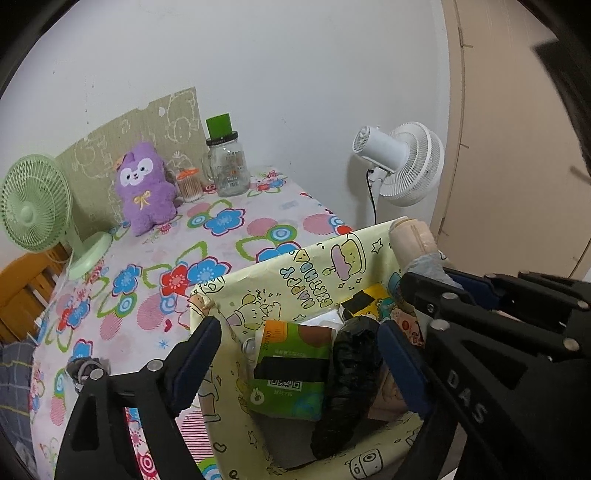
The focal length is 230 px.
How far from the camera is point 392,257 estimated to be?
8.44 inches

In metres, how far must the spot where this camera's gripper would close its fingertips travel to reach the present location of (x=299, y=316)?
0.085

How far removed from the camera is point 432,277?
0.383ft

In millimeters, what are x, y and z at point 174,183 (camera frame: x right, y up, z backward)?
(-303, 184, -480)

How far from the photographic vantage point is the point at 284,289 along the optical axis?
0.184 m

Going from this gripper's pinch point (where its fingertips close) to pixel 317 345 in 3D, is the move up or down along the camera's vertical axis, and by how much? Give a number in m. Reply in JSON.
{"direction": "down", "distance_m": 0.030}

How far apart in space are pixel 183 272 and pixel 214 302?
0.198 meters

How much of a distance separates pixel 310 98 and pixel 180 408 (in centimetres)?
72.7

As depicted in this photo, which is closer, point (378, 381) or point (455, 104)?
point (378, 381)

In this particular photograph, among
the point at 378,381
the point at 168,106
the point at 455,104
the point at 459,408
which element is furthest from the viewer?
the point at 455,104

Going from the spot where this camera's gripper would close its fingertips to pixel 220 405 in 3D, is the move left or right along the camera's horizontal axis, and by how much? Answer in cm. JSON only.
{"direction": "left", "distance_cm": 4.4}

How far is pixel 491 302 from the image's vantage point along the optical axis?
87mm

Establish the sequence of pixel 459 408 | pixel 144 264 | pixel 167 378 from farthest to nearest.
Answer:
pixel 144 264 > pixel 167 378 > pixel 459 408

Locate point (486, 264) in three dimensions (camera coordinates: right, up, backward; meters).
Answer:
(0.956, -0.030, -0.862)

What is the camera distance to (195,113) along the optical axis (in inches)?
17.81

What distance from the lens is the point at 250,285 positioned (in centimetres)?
17.2

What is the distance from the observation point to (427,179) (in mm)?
528

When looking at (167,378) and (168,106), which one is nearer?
(167,378)

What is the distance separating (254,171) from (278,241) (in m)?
0.344

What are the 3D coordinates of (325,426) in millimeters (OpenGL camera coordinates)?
(18, -111, -119)

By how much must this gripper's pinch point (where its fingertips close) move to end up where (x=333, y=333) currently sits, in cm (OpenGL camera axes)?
(2.8, -2.4, -3.8)

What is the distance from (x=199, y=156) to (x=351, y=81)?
0.530 metres

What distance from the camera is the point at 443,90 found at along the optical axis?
676mm

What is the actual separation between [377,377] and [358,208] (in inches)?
33.19

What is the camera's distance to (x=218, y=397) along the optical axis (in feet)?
0.352

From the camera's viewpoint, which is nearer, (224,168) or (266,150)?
(224,168)

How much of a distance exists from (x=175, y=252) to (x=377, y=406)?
14.86 inches
